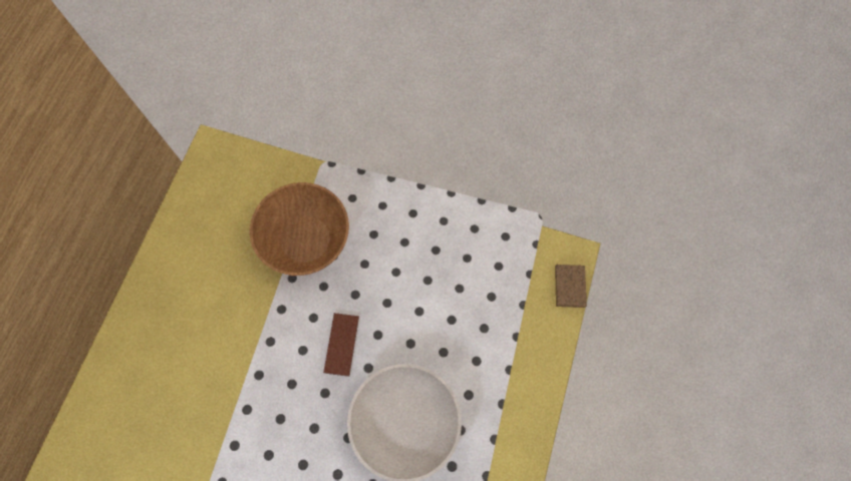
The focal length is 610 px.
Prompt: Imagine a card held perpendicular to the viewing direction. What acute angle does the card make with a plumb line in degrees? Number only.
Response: 71

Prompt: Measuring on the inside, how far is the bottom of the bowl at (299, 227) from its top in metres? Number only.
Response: 0.043

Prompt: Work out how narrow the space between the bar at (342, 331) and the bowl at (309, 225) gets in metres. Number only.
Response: 0.057

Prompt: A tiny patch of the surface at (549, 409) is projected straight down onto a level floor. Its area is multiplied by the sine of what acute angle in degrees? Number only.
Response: 90

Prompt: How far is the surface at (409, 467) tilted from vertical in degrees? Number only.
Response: 48

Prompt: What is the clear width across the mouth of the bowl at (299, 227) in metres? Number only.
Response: 0.116

